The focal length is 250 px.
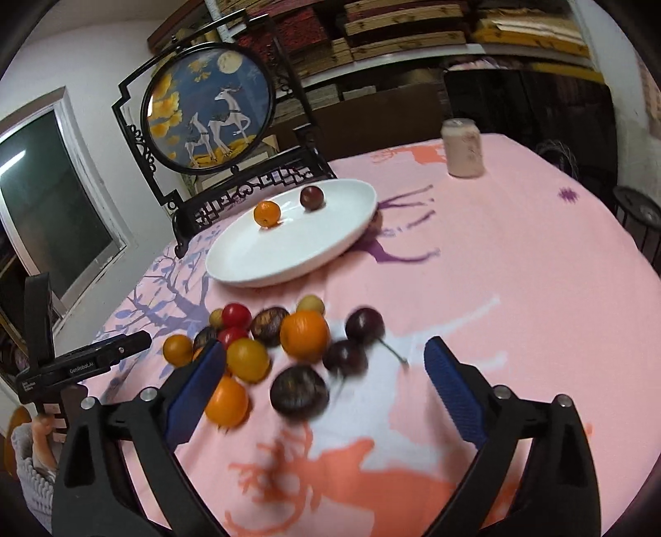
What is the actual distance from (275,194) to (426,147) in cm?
37.0

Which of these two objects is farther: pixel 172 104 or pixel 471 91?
pixel 471 91

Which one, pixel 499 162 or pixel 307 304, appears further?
pixel 499 162

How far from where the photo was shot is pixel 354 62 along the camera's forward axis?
85.0 centimetres

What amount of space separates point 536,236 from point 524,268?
5.6cm

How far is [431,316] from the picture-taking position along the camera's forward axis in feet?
0.617

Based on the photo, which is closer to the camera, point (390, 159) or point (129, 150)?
point (390, 159)

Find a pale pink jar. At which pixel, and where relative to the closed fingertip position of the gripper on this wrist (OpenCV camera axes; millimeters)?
(462, 148), offset (205, -223, 187)

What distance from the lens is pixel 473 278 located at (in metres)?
0.198

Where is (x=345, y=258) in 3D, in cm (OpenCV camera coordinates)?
(2.1, -1.3, 28.6)

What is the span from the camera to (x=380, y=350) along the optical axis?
0.183 m

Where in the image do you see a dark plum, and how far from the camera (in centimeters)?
[300, 389], 15.6 centimeters

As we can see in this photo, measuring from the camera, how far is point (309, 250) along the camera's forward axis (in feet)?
1.047

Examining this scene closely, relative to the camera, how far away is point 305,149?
50.2 centimetres

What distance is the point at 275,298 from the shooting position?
0.272 m

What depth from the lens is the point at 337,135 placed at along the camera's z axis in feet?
3.581

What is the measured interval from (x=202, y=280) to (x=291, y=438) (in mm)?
284

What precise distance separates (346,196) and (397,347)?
0.882 ft

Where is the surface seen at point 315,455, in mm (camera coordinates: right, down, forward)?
(-8, 119, 132)
